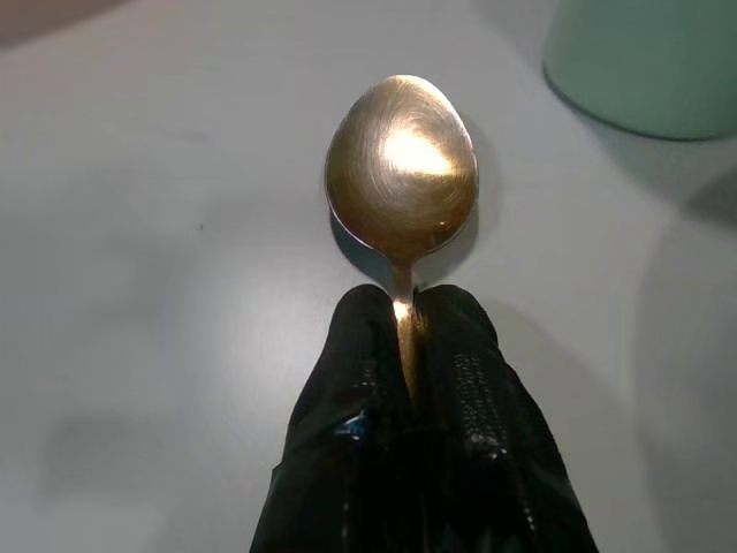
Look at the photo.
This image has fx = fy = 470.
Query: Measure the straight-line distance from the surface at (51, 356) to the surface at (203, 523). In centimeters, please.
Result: 5.1 centimeters
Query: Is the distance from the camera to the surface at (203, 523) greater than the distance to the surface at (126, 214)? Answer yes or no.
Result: No
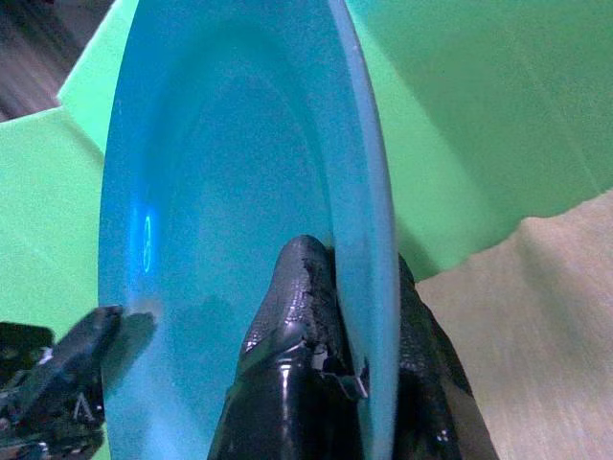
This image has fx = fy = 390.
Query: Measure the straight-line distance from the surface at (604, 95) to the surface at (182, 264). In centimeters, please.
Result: 38.1 centimeters
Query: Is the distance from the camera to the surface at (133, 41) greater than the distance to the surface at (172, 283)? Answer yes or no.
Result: No
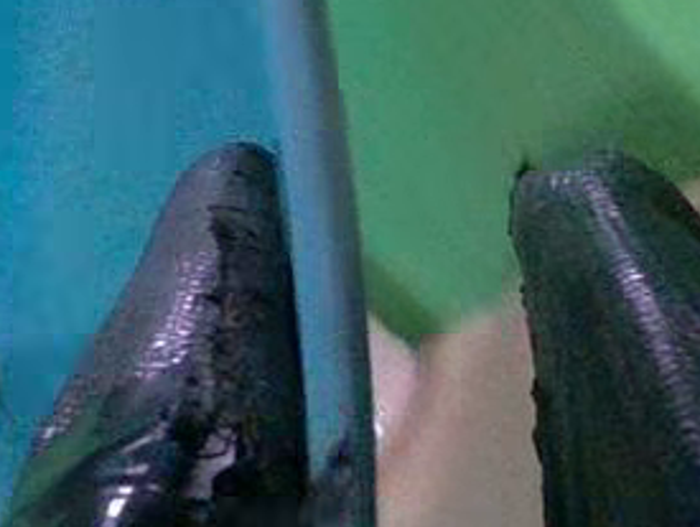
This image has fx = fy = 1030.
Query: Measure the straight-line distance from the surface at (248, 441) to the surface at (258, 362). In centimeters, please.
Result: 0.6 centimeters
